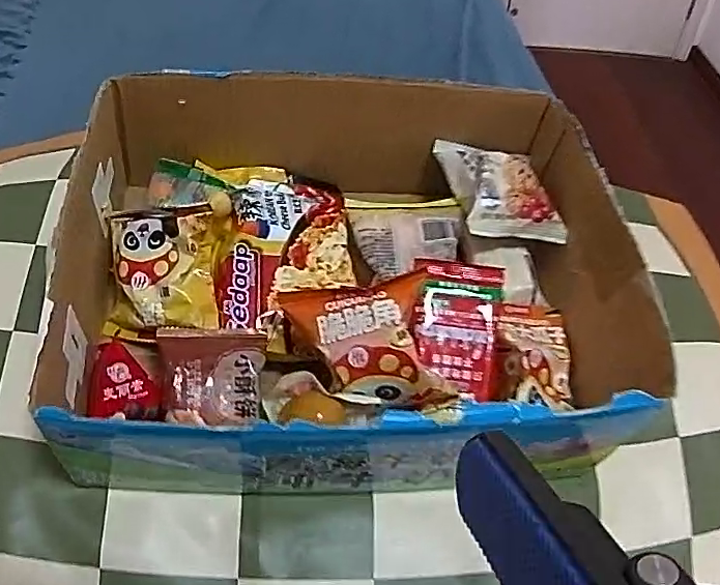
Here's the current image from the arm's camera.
[request] Distance from the cardboard box at (x=614, y=261) to the spot at pixel (x=704, y=5)?
[reply] 2.162 m
[request] Distance from the red packet at (x=459, y=339) to the blue sheet at (x=272, y=12)?
[reply] 1.050 m
[request] Distance from the orange bag at (x=355, y=339) to the yellow panda packet at (x=153, y=261)?
[reply] 0.135 m
[request] Distance from the pale packet at (x=500, y=194) to the spot at pixel (x=672, y=415)?
[reply] 0.214 m
[request] Distance from the spot at pixel (x=297, y=69) to the spot at pixel (x=709, y=405)?
[reply] 0.917 m
[request] Distance from the spot at pixel (x=338, y=257) to the spot at pixel (x=106, y=34)?
[reply] 1.006 m
[request] What's the range from the camera to the cardboard box at (x=614, y=261)?
[reply] 0.400 m
